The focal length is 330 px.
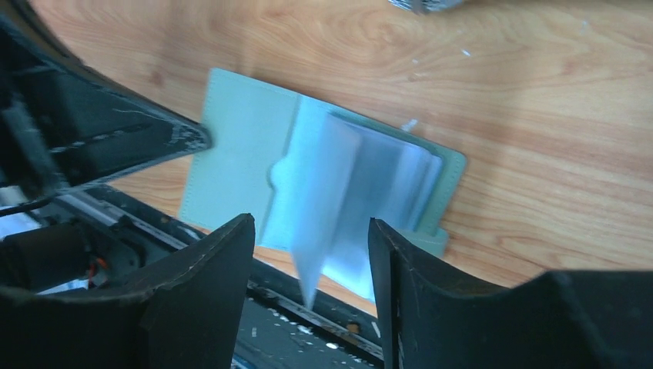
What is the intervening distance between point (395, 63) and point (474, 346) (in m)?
0.155

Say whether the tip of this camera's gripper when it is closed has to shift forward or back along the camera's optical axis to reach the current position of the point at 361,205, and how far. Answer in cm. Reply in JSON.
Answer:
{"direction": "forward", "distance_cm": 3.6}

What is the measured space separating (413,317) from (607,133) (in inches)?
5.15

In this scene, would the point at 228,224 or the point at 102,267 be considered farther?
the point at 102,267

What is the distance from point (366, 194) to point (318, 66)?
83 millimetres

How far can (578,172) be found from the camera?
146mm

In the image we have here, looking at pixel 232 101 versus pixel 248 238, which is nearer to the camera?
pixel 248 238

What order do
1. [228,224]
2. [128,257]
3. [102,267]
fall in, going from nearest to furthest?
[228,224], [128,257], [102,267]

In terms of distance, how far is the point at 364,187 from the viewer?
7.23 inches

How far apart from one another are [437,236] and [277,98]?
122 millimetres

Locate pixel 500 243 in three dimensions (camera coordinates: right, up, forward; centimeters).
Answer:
(9.0, -3.1, 16.6)

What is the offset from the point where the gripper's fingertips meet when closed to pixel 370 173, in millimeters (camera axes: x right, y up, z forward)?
(32, 23, 31)

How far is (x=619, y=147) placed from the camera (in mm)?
138

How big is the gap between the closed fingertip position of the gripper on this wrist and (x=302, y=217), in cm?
6.0

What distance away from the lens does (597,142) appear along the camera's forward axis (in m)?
0.141

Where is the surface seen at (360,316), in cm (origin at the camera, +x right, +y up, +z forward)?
(2.7, -9.6, 23.5)

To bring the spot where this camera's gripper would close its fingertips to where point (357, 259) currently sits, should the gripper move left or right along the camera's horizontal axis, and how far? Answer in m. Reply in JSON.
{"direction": "right", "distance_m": 0.026}

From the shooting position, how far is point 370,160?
0.590ft

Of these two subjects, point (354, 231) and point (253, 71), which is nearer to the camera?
point (354, 231)

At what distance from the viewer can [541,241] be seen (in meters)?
0.157

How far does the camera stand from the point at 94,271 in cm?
35.0

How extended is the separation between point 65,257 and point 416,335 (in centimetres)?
37.7

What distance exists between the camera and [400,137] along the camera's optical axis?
18.2 cm

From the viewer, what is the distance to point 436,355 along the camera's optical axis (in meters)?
0.063

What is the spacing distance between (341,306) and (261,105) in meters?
0.151

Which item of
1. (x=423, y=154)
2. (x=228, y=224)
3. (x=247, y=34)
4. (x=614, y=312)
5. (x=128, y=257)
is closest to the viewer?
(x=614, y=312)

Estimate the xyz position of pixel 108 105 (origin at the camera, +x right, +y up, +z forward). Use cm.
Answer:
(-11.7, 4.2, 17.9)
